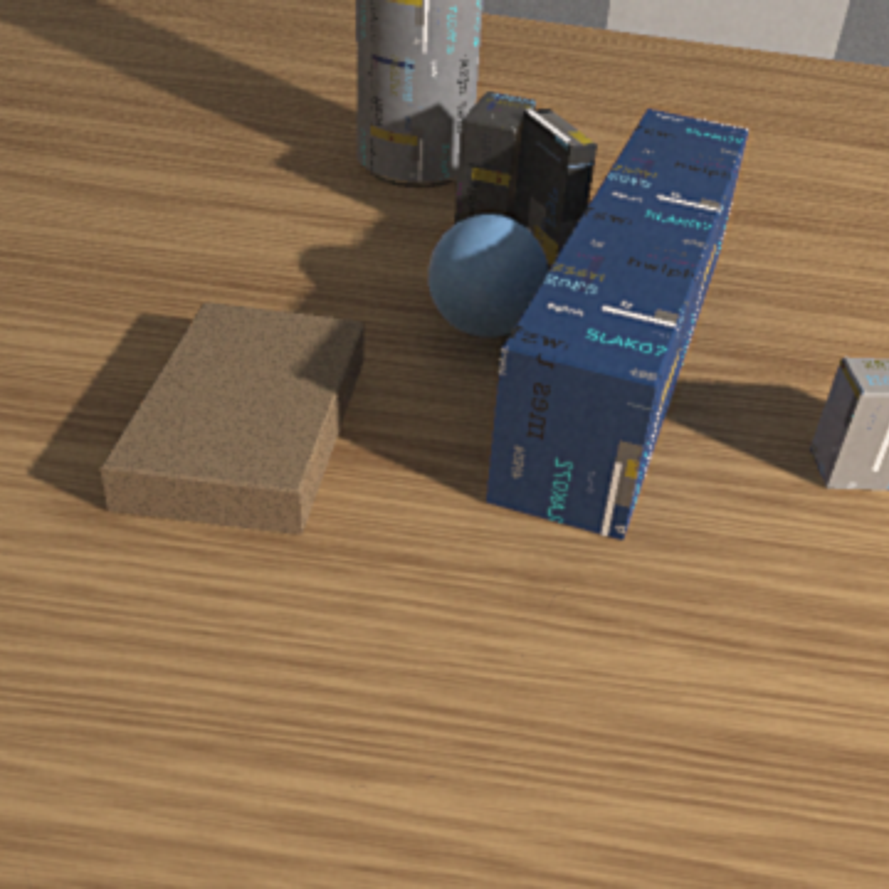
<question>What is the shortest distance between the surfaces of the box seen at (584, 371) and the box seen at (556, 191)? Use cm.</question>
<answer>0.9</answer>
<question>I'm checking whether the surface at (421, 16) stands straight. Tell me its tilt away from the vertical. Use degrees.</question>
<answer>0</answer>
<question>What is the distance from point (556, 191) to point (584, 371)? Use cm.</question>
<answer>14.6</answer>
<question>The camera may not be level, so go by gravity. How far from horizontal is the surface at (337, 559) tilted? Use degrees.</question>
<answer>0</answer>
